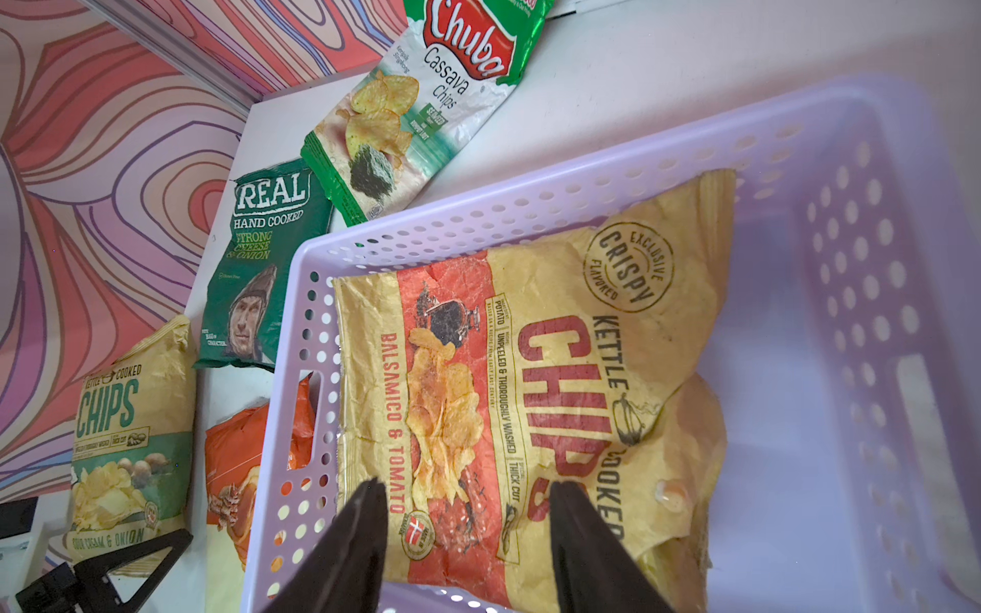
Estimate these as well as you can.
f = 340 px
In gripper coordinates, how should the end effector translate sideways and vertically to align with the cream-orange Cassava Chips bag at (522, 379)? Go 29 mm right and 48 mm down.
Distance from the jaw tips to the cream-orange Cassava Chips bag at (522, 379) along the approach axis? About 113 mm along the axis.
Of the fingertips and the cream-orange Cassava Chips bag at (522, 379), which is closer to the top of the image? The cream-orange Cassava Chips bag at (522, 379) is closer to the top edge than the fingertips.
